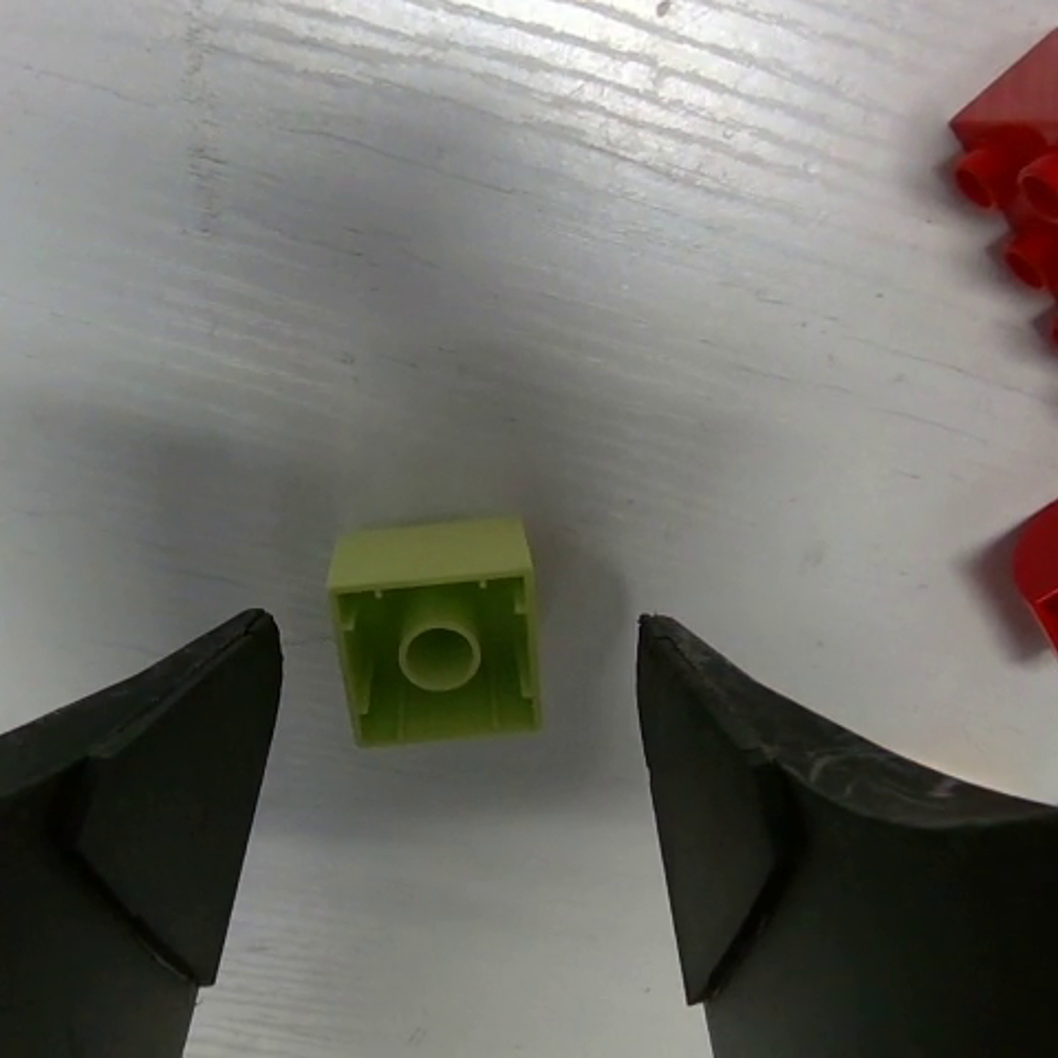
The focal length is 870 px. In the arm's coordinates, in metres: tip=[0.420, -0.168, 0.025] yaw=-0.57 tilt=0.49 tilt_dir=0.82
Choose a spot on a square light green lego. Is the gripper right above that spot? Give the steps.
Square light green lego: pixel (430, 600)
Spot straight below the gripper: (455, 634)
Error right in the picture ≈ -0.004 m
Error up in the picture ≈ 0.010 m
Picture right, in the arm's axes = (cos(yaw), sin(yaw)) = (cos(-0.57), sin(-0.57)) = (0.842, -0.540)
Picture up, in the arm's axes = (-sin(yaw), cos(yaw)) = (0.540, 0.842)
Move = error right × picture right + error up × picture up = -0.004 × (0.842, -0.540) + 0.010 × (0.540, 0.842) = (0.002, 0.011) m
New position = tip + move = (0.420, -0.168) + (0.002, 0.011) = (0.422, -0.157) m
Length of the move = √(0.002² + 0.011²) = 0.011 m
Lined up (within 0.02 m)? 0.011 < 0.02, so yes
